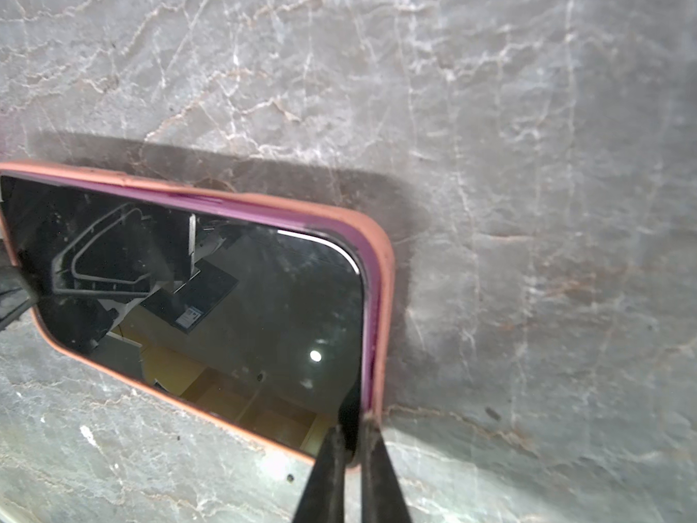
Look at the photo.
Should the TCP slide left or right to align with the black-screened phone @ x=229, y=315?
Compared with the jaws, the black-screened phone @ x=229, y=315 is off to the left.
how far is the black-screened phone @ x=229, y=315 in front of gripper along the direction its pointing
The forward offset of the black-screened phone @ x=229, y=315 from the gripper's fingertips along the tool axis is 3cm.
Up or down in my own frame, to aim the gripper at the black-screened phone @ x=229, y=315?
In the gripper frame, pointing straight at the black-screened phone @ x=229, y=315 requires the gripper to move up.
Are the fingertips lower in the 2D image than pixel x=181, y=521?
No.
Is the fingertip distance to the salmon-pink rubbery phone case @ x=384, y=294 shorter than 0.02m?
no
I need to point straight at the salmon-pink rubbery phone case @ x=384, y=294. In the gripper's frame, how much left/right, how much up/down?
To center the salmon-pink rubbery phone case @ x=384, y=294 on the tool axis, the gripper moves 1cm right and 4cm up.
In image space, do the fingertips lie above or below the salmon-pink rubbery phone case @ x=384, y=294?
In the 2D image, the fingertips are below the salmon-pink rubbery phone case @ x=384, y=294.
